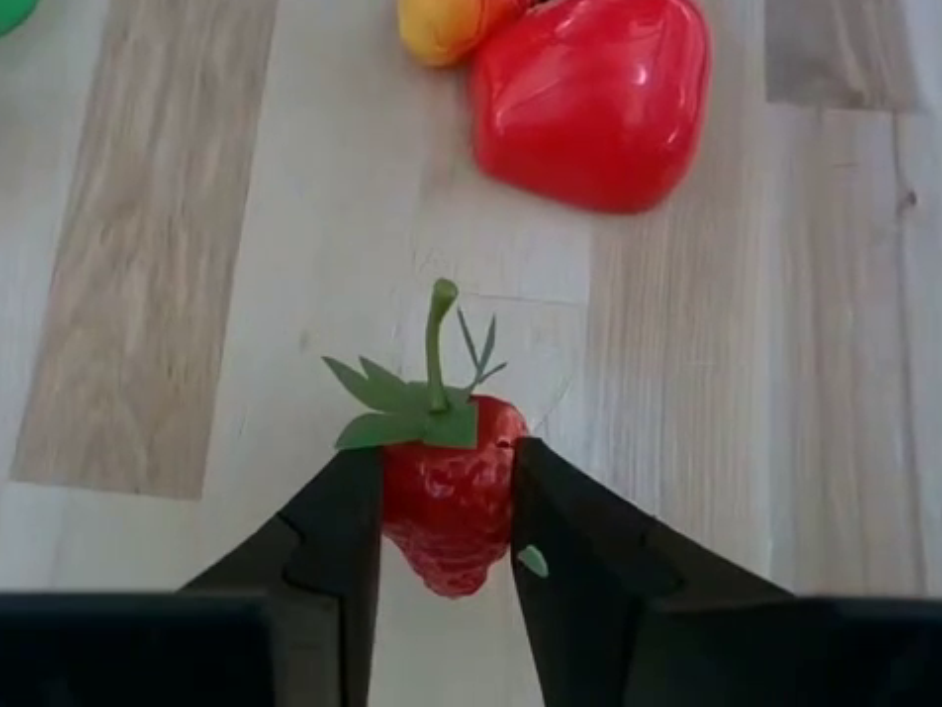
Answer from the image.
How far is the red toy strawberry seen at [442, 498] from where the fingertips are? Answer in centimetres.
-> 1.1 centimetres.
